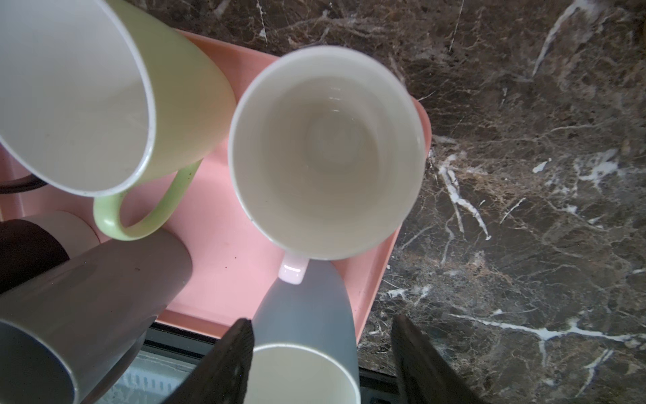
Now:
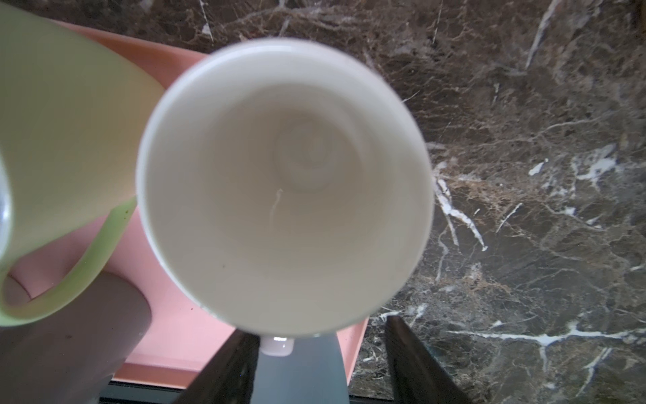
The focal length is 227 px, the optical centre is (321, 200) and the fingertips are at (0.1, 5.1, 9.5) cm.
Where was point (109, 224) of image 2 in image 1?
[176, 182]
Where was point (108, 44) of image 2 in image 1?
[194, 41]
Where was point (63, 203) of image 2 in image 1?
[172, 149]
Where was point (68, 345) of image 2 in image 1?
[135, 276]
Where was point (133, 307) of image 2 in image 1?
[180, 259]
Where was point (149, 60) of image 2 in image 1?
[218, 56]
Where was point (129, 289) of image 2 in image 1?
[178, 244]
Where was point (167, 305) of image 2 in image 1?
[205, 262]
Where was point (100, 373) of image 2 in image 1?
[150, 311]
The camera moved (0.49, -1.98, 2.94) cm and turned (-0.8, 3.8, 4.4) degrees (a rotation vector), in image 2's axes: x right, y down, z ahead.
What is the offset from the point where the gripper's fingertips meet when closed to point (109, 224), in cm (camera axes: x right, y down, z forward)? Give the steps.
In image 1: (176, 182)
Lens distortion: small
With the camera's turn undone = (176, 182) rotated by (0.8, -3.8, -4.4) degrees = (153, 190)
Shift in x = 153 - 109 = 44 px
Pixels from centre = 153 - 321 = -168 px
Depth = (focal length · move right - pixels from centre · move ahead) / shift = (227 · 0.49 - (-168) · 2.94) / 44 = (111.23 - (-493.92)) / 44 = 605.15 / 44 = 13.8 cm
Right of the camera = (x - centre x) · depth / focal length = (109 - 321) · 13.8 / 227 = -12.9 cm
Down from the camera = (y - centre y) · depth / focal length = (224 - 200) · 13.8 / 227 = 1.5 cm
Offset = (right, down, depth) - fingertips = (-12.9, 1.5, 13.8) - (0.1, 5.1, 9.5) = (-13.0, -3.6, 4.3) cm
Between the fingers? no
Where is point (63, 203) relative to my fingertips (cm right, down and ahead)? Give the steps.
In image 1: (172, 149)
Lens distortion: small
With the camera's turn undone = (172, 149) rotated by (0.8, -3.8, -4.4) degrees = (145, 156)
Shift in x = 145 - 63 = 82 px
Pixels from centre = 145 - 321 = -176 px
Depth = (focal length · move right - pixels from centre · move ahead) / shift = (227 · 0.49 - (-176) · 2.94) / 82 = (111.23 - (-517.44)) / 82 = 628.67 / 82 = 7.7 cm
Right of the camera = (x - centre x) · depth / focal length = (63 - 321) · 7.7 / 227 = -8.8 cm
Down from the camera = (y - centre y) · depth / focal length = (203 - 200) · 7.7 / 227 = 0.1 cm
Offset = (right, down, depth) - fingertips = (-8.8, 0.1, 7.7) - (0.1, 5.1, 9.5) = (-8.9, -5.0, -1.8) cm
Between the fingers? no
